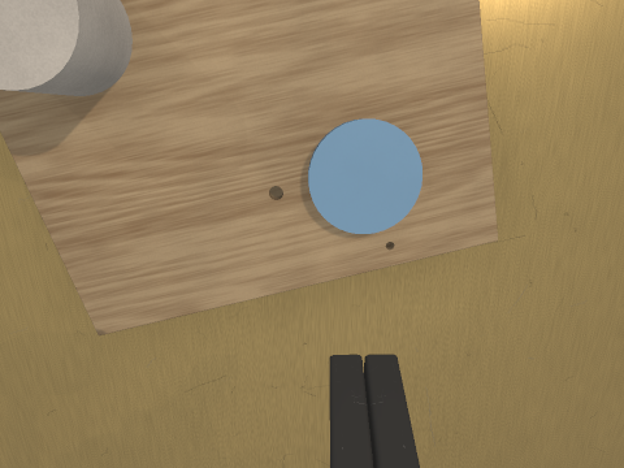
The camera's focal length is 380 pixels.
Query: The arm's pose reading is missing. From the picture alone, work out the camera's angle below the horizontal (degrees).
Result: 72
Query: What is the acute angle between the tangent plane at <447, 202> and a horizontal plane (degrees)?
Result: 0
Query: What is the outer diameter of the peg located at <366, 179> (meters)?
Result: 0.05
